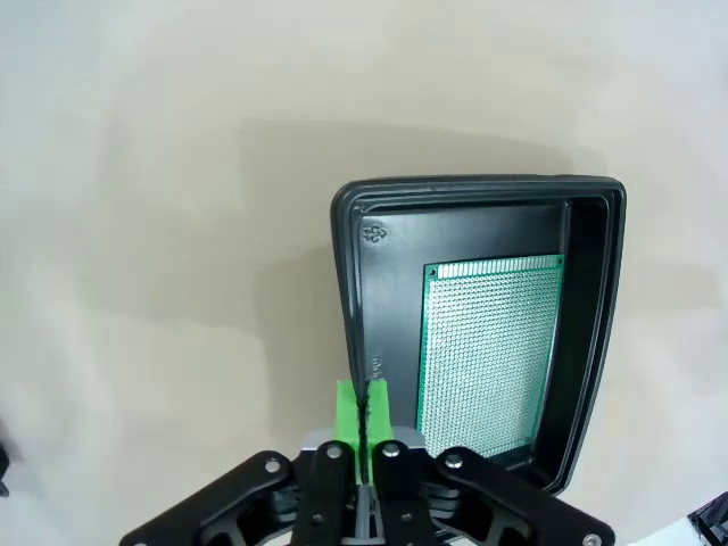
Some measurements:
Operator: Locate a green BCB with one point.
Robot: 490,348
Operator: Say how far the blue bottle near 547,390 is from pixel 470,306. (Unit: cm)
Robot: I can't spot any blue bottle.
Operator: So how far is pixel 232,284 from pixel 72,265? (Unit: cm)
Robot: ~8.8 cm.
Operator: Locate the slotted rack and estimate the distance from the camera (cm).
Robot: I can't find the slotted rack in this picture.
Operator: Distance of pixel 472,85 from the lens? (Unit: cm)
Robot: ~16.7 cm.
